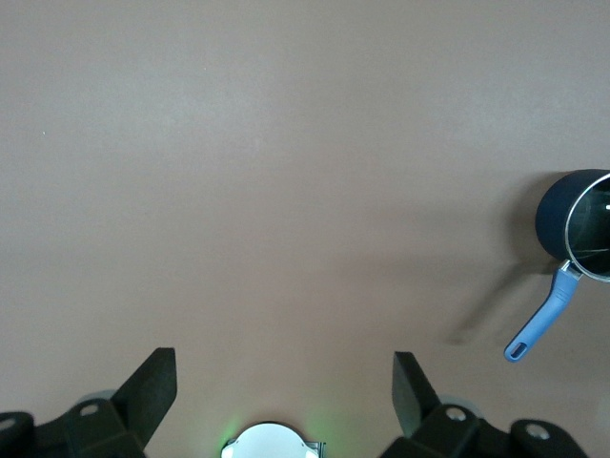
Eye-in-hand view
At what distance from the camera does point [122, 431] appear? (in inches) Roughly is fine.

about 4 in

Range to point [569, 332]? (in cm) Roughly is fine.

about 66 cm

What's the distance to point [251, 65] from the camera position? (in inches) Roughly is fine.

about 23 in

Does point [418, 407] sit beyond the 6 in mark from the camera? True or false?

false

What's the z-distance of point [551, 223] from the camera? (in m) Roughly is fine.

about 0.57 m

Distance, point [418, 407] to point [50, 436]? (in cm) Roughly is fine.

about 11 cm

